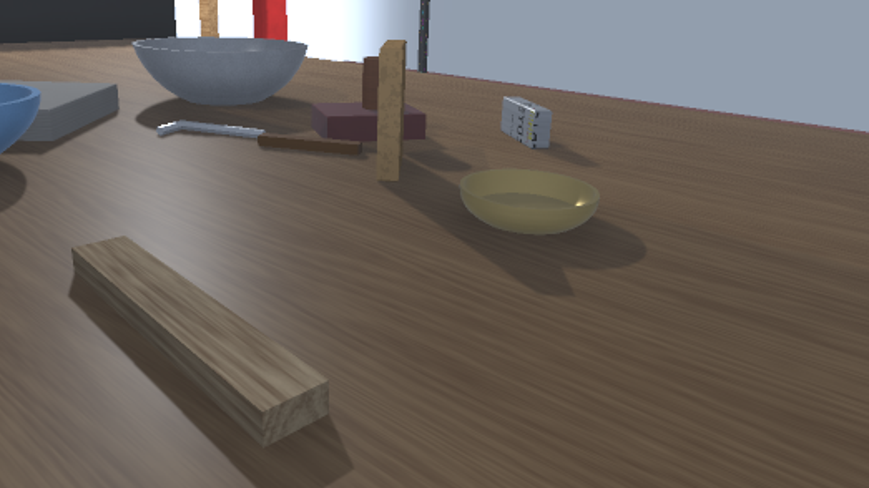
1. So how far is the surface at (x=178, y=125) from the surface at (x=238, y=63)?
~7.7 cm
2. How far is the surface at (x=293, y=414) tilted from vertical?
~0°
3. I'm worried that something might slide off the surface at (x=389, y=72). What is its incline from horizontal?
~90°
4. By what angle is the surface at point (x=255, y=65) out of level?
~67°
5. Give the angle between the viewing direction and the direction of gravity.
~68°
